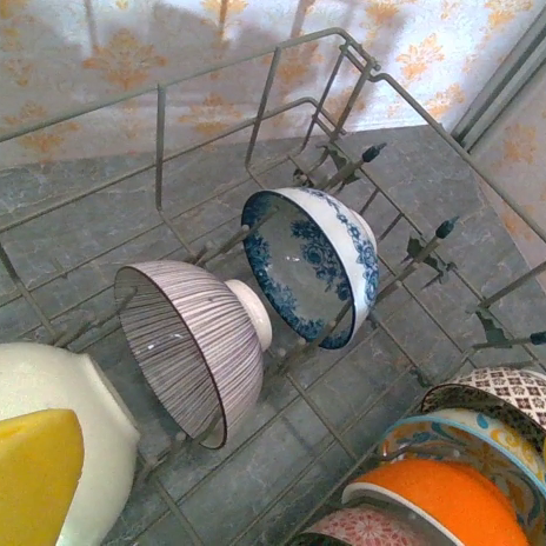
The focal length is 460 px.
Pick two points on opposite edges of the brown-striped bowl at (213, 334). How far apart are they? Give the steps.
Physical size ≈ 8.9 cm
Edges: (161, 261), (243, 416)
Apparent size = √((243 − 161)² + (416 − 261)²) = 175 px
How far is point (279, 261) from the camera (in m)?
0.355
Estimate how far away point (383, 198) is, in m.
0.495
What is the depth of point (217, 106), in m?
0.423
